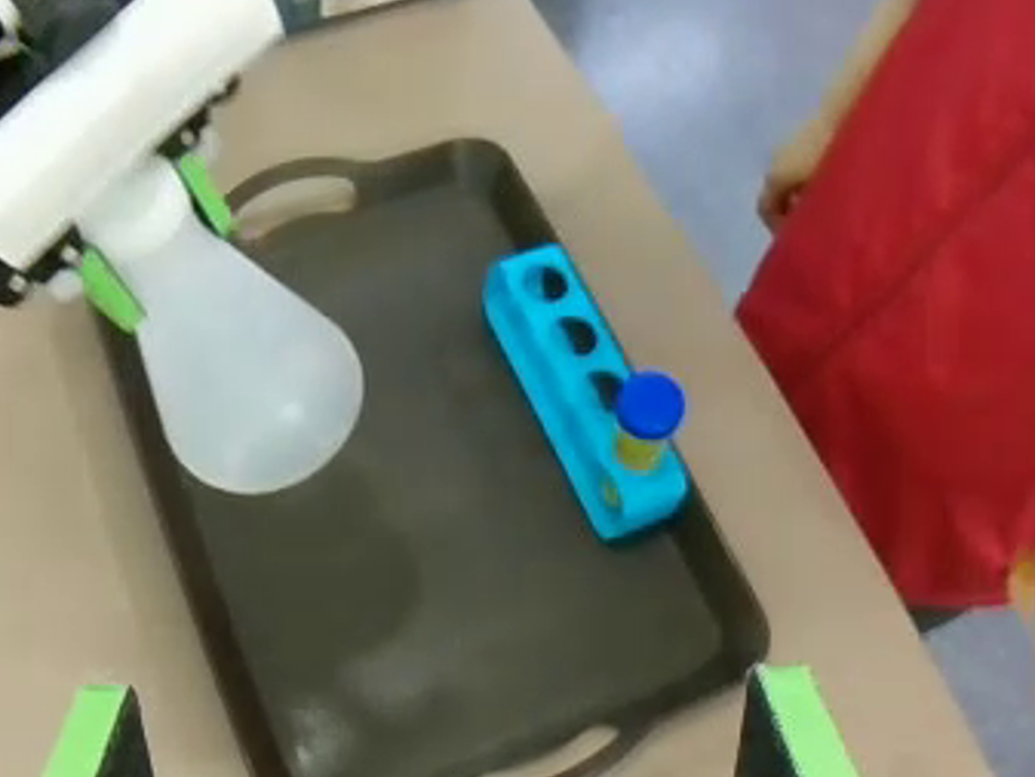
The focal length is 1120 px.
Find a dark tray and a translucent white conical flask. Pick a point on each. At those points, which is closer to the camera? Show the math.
Dark tray: at (422, 628), depth ~ 59.9 cm
Translucent white conical flask: at (259, 382), depth ~ 40.6 cm
Comparison: 40.6 < 59.9
Closer: translucent white conical flask
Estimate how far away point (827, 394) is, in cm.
75.0
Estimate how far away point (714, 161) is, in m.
1.96
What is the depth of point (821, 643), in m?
0.60
